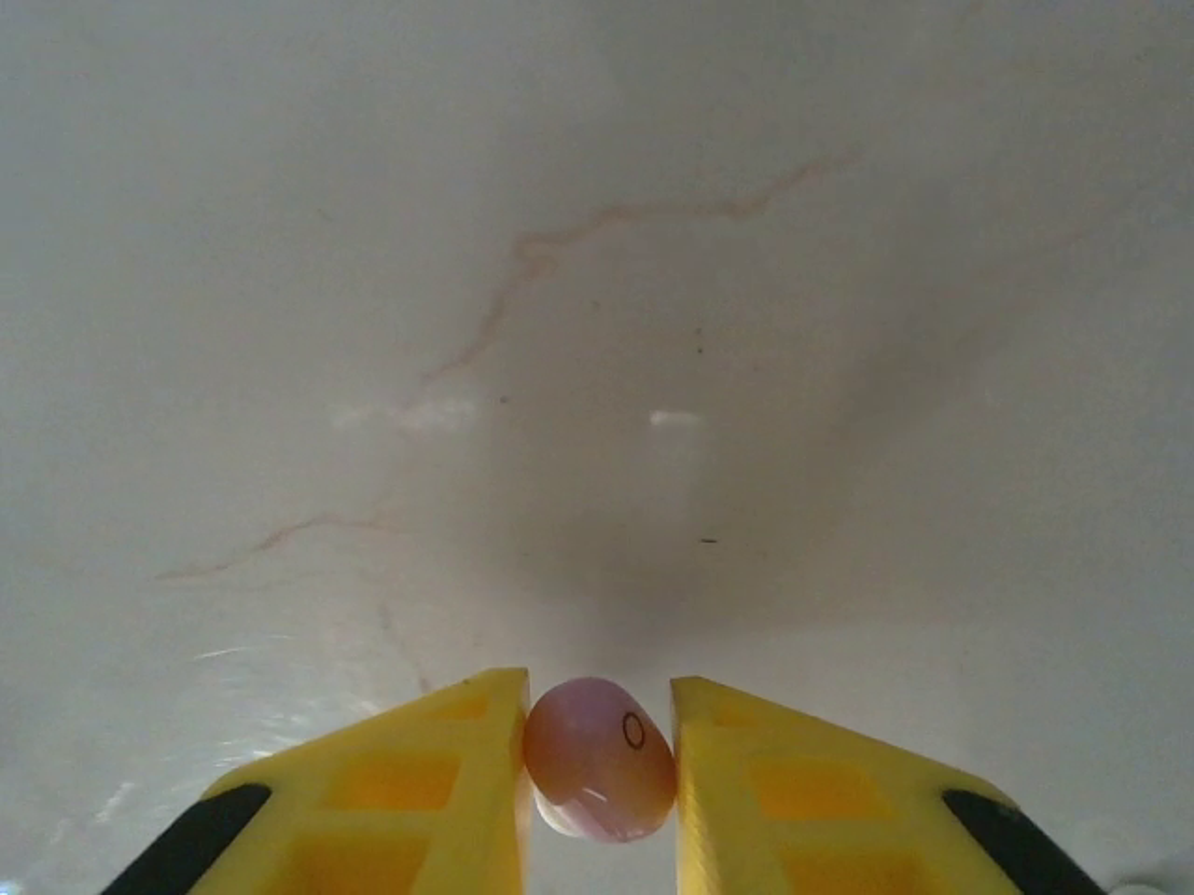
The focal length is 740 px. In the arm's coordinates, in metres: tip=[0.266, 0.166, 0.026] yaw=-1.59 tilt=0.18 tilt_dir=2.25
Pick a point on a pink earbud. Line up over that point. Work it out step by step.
Pink earbud: pixel (601, 756)
Going straight down, the gripper lands at: (603, 709)
Error right in the picture ≈ 0.000 m
Error up in the picture ≈ 0.001 m
Picture right, in the arm's axes = (cos(yaw), sin(yaw)) = (cos(-1.59), sin(-1.59)) = (-0.019, -1.000)
Picture up, in the arm's axes = (-sin(yaw), cos(yaw)) = (1.000, -0.019)
Move = error right * picture right + error up * picture up = 0.000 * (-0.019, -1.000) + 0.001 * (1.000, -0.019) = (0.001, 0.000) m
Target = tip + move = (0.266, 0.166) + (0.001, 0.000) = (0.267, 0.166) m
Distance to move = sqrt(0.001^2 + 0.000^2) = 0.001 m
Lined up to begin with (within 0.02 m)? 0.001 < 0.02, so yes
